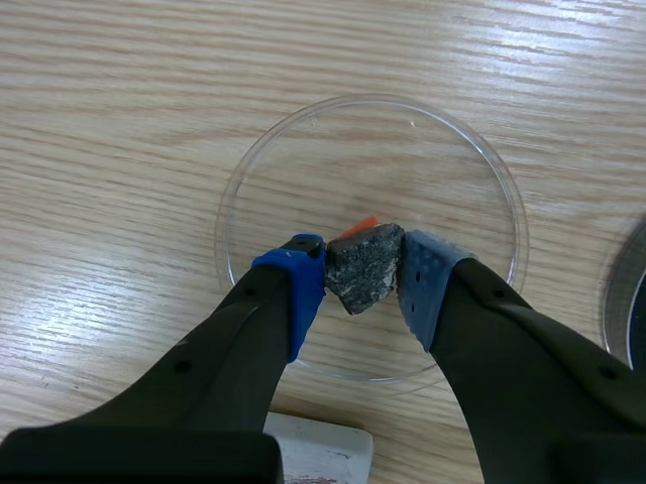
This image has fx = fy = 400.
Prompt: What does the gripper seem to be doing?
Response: It seems to be picking up a stone from a clear dish or placing it there.

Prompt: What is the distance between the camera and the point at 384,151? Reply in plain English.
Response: 120 mm or so.

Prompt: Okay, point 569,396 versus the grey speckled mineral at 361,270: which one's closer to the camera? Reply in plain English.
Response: point 569,396

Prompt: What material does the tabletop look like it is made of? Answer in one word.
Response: Wood

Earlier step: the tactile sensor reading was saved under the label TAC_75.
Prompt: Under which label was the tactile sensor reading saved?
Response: TAC_75

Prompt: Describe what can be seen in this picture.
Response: A black gripper with blue fingertips is holding a dark, rough stone above a clear round dish. Something orange-red shows just behind the stone. A white object lies at the bottom, and part of a dark round container is at the right edge, all on a light wood-grain surface.

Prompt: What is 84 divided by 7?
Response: 12

